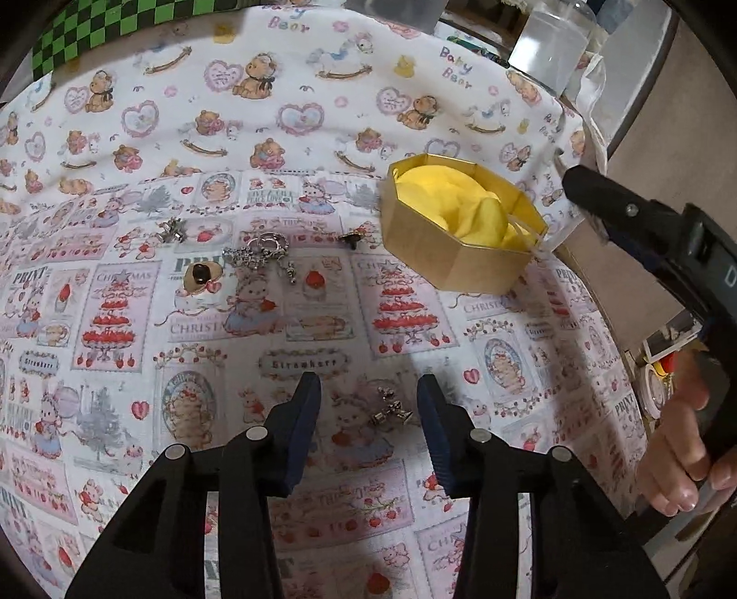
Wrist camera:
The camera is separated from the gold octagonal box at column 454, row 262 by 6 in.
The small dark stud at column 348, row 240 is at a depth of 7 in.
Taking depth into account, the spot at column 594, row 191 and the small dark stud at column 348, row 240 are 6 in apart.
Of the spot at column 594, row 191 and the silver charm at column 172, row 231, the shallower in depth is the spot at column 594, row 191.
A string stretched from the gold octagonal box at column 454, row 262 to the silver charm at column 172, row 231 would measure 7 in.
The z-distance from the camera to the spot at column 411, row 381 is 6 in.
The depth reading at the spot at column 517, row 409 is 6 in.
